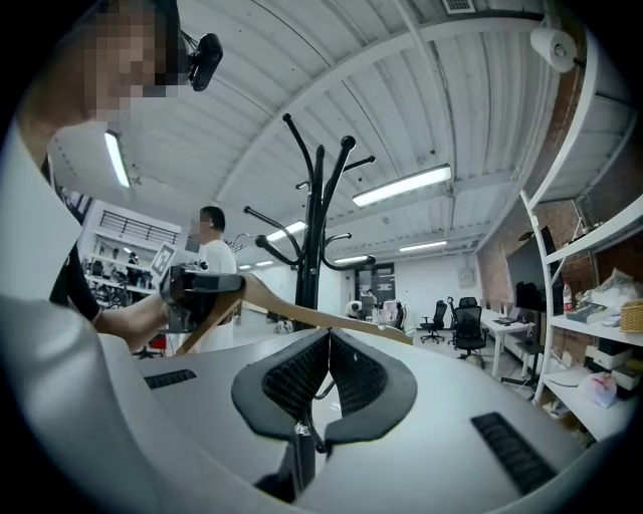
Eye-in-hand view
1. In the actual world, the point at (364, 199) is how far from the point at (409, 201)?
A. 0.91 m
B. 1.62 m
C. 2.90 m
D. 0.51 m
A
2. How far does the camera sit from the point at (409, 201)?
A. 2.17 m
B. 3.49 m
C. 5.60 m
A
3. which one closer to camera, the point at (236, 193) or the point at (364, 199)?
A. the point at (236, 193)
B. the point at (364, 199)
B
